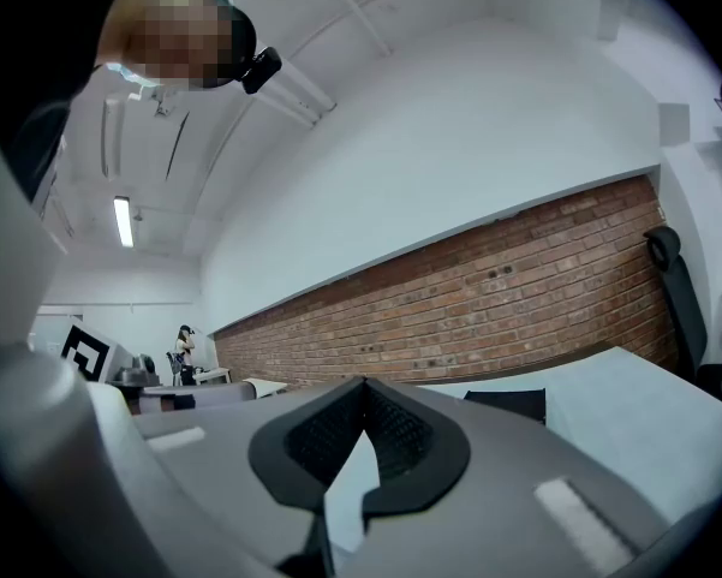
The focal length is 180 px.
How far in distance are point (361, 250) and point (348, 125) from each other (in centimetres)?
91.2

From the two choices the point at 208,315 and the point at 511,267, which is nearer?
the point at 511,267

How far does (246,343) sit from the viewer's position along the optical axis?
6.743ft

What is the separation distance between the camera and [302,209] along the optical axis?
1.203 metres

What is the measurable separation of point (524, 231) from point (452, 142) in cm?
51.7

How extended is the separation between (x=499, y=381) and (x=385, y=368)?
597 mm

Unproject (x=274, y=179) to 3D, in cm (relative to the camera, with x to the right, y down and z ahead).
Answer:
(-81.3, -102.5, 146.5)

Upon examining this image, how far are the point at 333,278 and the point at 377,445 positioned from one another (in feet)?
3.276

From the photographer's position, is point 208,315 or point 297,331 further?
point 208,315

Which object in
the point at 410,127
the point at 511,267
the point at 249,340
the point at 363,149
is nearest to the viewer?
the point at 511,267

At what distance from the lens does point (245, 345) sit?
6.850 feet

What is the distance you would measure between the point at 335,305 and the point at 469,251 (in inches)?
33.58

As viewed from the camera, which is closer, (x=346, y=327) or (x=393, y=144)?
(x=393, y=144)

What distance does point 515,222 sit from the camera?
63.1cm

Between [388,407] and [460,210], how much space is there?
0.791m

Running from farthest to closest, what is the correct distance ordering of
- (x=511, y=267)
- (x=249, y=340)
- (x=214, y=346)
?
(x=214, y=346) > (x=249, y=340) > (x=511, y=267)

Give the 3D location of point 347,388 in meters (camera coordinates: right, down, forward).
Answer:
(-0.007, 0.054, 0.090)

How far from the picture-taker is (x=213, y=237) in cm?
268.9

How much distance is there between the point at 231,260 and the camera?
201.8 cm

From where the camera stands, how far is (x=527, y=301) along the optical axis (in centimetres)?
61.0

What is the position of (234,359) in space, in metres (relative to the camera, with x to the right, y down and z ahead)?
(-1.965, 1.094, 2.389)

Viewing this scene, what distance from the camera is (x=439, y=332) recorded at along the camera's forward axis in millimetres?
832

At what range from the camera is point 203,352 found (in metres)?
2.968
